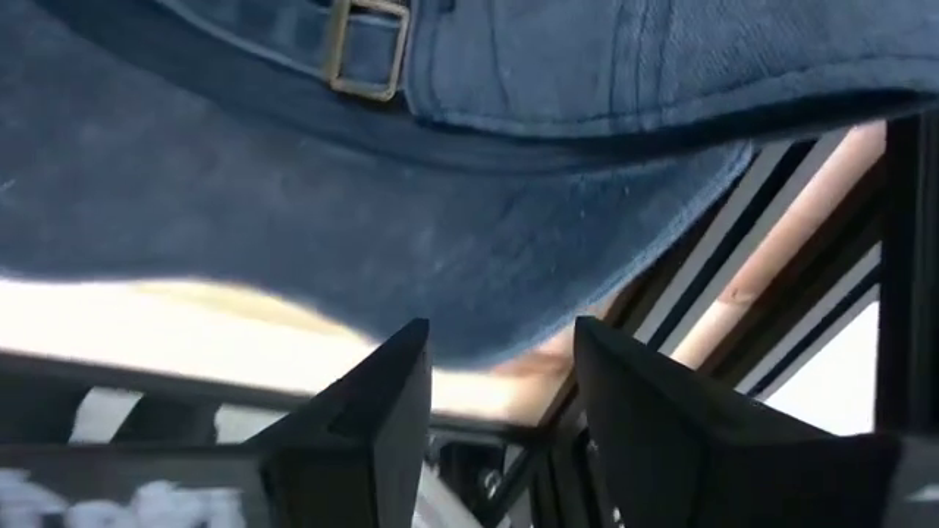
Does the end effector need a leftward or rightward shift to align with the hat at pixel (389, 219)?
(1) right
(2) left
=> (2)
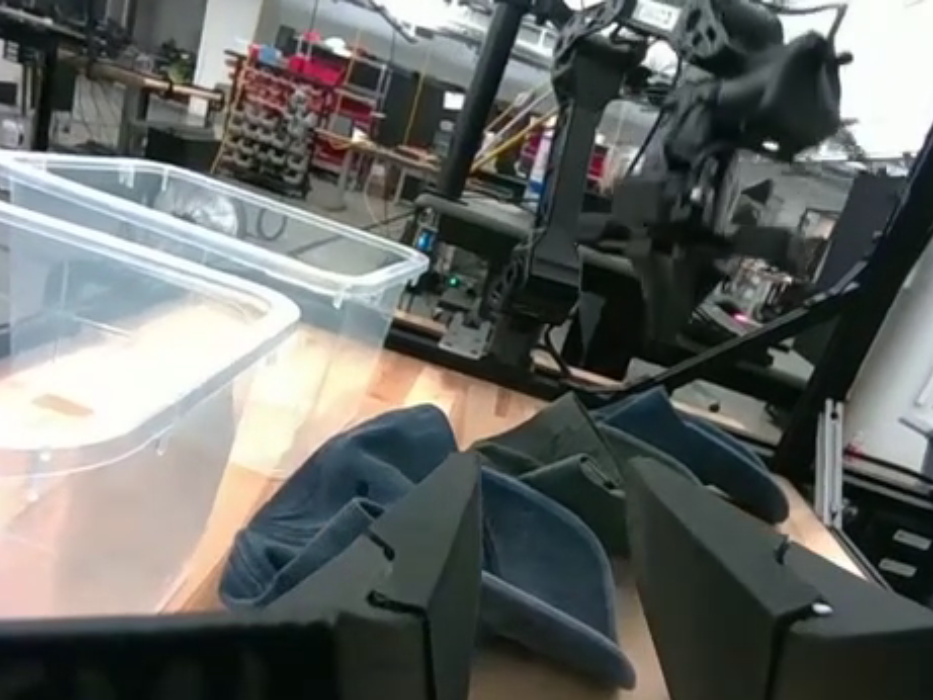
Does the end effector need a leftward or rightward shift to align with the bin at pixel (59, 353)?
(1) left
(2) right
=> (1)
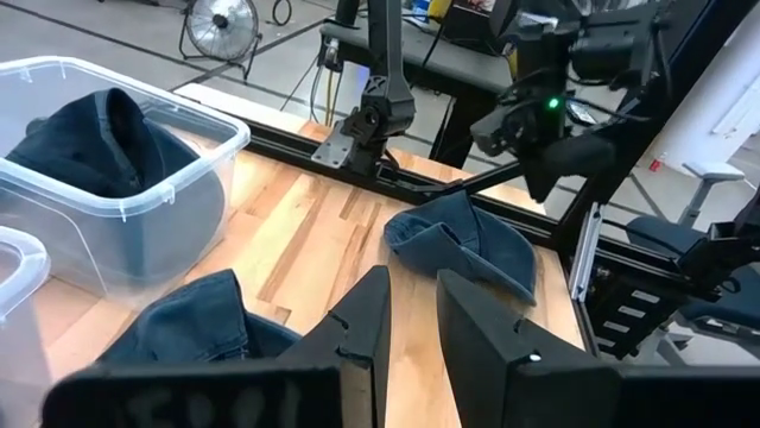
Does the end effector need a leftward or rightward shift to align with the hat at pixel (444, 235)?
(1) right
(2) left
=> (1)
